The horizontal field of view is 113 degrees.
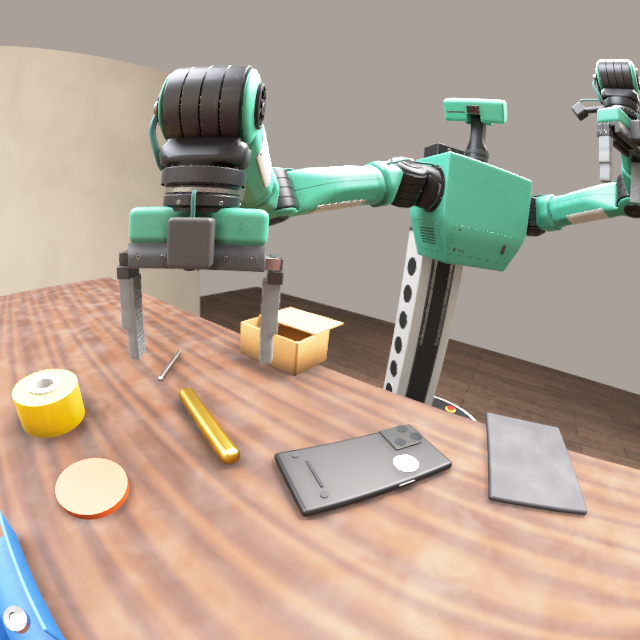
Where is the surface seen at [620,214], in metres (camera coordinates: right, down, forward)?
(0.773, -0.271, 0.548)

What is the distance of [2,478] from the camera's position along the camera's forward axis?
0.16 metres

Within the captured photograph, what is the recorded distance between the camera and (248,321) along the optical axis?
48.6cm

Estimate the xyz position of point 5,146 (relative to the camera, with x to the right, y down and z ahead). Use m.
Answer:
(-1.527, -0.842, 0.873)

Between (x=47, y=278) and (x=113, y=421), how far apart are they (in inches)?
64.21

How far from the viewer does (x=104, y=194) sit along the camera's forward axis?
144.9 centimetres

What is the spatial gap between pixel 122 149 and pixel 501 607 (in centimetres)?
215.6

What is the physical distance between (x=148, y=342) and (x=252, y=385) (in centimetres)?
21.7

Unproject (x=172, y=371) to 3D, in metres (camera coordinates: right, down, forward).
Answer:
(-0.199, 0.069, 0.403)

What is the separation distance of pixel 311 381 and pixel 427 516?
0.797 feet

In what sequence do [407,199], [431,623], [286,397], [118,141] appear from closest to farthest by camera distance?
[431,623], [286,397], [407,199], [118,141]

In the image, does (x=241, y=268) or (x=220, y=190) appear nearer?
(x=220, y=190)

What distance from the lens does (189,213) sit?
0.22 m

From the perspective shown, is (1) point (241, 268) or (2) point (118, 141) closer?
(1) point (241, 268)

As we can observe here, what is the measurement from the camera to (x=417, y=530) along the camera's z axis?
8.03 inches

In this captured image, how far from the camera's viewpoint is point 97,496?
18.2 centimetres

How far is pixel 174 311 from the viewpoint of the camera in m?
0.65

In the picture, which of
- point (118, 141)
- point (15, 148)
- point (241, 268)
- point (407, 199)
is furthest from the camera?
point (118, 141)

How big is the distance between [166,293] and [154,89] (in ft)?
4.41

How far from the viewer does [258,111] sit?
0.20 meters

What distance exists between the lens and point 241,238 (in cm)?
23.2

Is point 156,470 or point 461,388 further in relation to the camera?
point 461,388

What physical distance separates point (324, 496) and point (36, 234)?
1.84m
